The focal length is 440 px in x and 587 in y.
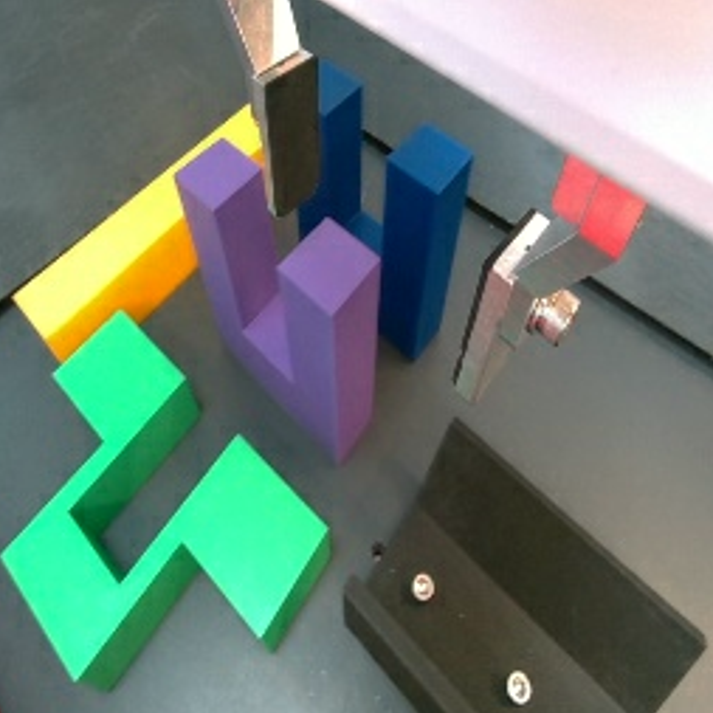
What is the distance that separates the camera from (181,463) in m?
0.25

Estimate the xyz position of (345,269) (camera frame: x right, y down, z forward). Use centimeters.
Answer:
(-0.5, -2.6, 17.7)

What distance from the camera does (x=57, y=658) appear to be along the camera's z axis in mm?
202

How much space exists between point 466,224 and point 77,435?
0.925 ft

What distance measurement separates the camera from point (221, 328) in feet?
0.89

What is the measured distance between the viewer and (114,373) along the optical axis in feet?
0.78

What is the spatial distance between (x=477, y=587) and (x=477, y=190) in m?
0.22

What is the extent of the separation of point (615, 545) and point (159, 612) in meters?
0.23

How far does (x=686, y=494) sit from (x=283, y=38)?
10.38 inches

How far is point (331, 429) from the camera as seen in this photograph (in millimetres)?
226

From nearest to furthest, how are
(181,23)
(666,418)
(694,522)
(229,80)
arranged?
1. (694,522)
2. (666,418)
3. (181,23)
4. (229,80)

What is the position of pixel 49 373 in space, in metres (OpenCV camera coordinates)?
(-0.194, 0.008, 0.272)

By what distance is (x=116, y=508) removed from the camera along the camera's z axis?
23.1 cm

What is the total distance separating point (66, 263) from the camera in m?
0.26

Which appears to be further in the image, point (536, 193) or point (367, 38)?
point (367, 38)

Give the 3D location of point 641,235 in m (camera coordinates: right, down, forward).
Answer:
(0.184, -0.059, 0.287)

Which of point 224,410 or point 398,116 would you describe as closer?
point 224,410

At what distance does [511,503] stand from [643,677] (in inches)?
2.87

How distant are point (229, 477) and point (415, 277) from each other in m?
0.12

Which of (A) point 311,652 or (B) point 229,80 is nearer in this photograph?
(A) point 311,652

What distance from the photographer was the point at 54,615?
0.18 m

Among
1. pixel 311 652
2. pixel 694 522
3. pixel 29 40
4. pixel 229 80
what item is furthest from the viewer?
pixel 229 80

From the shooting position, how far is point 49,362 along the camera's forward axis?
10.85 inches
